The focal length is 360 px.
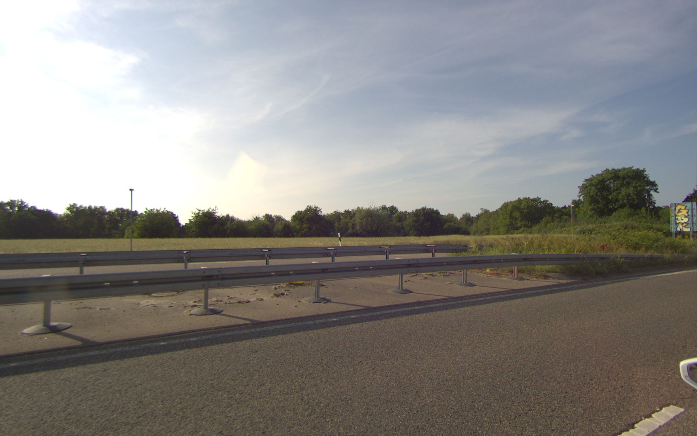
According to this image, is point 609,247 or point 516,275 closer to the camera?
point 516,275

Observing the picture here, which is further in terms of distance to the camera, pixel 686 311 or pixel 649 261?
pixel 649 261

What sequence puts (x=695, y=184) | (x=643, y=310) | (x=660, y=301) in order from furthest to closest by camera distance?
(x=695, y=184), (x=660, y=301), (x=643, y=310)

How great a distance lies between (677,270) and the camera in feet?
37.2

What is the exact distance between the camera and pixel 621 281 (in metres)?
9.16

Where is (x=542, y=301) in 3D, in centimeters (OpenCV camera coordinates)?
(356, 145, 664)

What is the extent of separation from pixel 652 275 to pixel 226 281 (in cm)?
1134

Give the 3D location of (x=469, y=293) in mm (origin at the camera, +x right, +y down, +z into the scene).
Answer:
(2429, 1436, 7319)

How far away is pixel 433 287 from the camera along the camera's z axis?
800cm

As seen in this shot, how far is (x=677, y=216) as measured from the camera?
49449mm

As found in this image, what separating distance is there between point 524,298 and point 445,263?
69.9 inches

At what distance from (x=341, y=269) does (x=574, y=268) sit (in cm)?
755

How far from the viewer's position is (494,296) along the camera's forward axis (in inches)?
276

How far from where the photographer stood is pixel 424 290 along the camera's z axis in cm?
735

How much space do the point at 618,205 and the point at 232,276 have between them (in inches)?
3776

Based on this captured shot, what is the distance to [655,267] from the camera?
1203 cm

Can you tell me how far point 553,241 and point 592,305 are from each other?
5.93 metres

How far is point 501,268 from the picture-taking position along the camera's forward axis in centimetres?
1065

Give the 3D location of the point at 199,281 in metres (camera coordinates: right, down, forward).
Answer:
(-2.27, 0.87, 5.37)

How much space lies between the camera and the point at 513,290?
25.0 ft

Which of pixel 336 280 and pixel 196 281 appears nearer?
pixel 196 281

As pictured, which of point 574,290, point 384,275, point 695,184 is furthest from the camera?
point 695,184

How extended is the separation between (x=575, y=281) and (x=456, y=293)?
383 cm
